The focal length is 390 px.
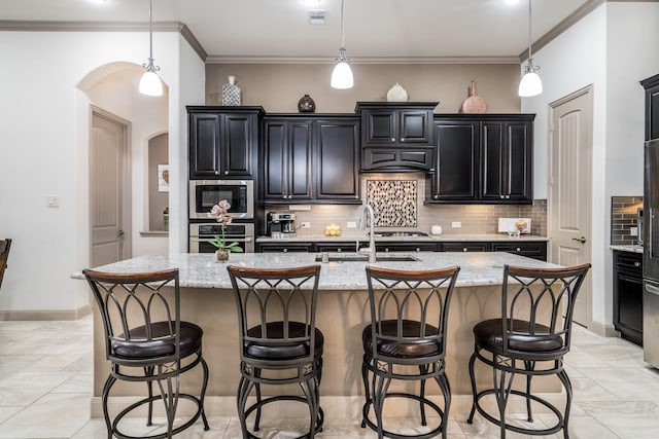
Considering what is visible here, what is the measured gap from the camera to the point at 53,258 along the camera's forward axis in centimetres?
428

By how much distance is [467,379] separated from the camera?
7.99 feet

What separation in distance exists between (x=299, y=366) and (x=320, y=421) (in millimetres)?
566

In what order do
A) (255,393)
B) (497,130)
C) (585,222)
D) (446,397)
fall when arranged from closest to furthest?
1. (446,397)
2. (255,393)
3. (585,222)
4. (497,130)

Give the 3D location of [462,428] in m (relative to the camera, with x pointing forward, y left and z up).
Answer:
(2.28, -0.79, -1.24)

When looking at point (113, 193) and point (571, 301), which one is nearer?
point (571, 301)

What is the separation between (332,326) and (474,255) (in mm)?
1373

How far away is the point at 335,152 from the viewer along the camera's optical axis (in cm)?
482

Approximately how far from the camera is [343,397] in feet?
7.86

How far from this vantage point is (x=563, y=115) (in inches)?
174

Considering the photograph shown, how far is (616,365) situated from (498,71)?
3.89 metres

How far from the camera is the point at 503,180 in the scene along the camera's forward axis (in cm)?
496

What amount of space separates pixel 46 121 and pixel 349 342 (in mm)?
4185

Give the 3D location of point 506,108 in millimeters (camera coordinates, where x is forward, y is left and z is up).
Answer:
(5316, -2438, 1535)

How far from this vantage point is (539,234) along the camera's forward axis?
4930 millimetres

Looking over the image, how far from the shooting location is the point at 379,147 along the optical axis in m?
4.77

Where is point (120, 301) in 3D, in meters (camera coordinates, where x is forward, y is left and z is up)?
(2.39, 1.30, -0.51)

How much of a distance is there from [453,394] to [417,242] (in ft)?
7.71

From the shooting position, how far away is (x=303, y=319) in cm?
236

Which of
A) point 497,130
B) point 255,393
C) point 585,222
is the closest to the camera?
point 255,393

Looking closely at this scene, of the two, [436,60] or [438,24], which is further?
[436,60]

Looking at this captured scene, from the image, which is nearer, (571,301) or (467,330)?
(571,301)

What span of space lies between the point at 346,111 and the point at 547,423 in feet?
13.5
